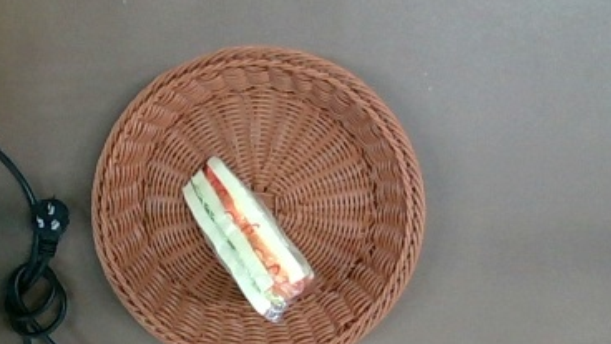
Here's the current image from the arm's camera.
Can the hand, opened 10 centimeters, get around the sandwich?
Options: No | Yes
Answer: Yes
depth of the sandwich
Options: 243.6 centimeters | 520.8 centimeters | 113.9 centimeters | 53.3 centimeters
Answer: 53.3 centimeters
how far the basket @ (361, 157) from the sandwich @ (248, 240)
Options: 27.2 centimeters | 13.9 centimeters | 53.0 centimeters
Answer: 13.9 centimeters
